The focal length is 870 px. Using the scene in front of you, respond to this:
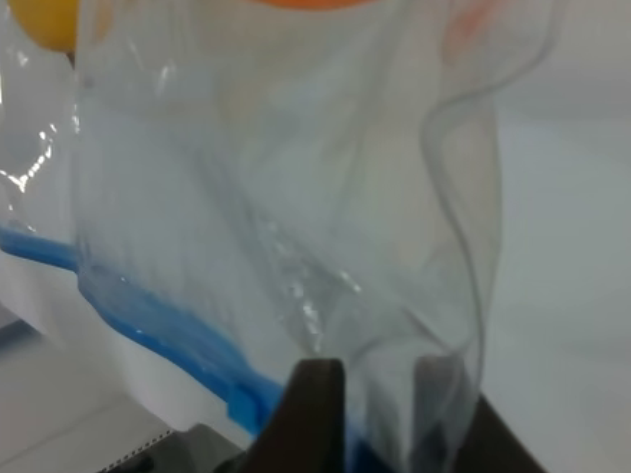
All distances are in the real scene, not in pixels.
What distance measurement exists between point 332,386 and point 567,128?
0.153m

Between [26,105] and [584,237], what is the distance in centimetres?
44.5

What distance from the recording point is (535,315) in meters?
0.274

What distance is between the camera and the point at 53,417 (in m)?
1.497

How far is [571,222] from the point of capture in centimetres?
24.8

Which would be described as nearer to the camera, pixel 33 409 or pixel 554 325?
pixel 554 325

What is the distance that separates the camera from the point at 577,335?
0.868ft

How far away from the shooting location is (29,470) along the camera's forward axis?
149.8 centimetres

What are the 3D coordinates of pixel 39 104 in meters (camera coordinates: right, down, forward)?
(-0.178, -0.086, 0.574)

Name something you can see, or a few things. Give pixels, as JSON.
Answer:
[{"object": "strip", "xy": [164, 332]}]

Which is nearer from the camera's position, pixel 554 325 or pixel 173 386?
pixel 554 325

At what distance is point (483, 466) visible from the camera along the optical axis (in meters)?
0.090

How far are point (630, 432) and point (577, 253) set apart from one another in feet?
0.194

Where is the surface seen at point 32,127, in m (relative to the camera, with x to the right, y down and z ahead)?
(-0.191, -0.074, 0.601)

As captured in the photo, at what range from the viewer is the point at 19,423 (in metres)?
1.465

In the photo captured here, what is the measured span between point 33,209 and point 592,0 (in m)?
0.521

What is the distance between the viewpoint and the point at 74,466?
1546 mm

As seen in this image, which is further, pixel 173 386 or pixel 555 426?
pixel 173 386
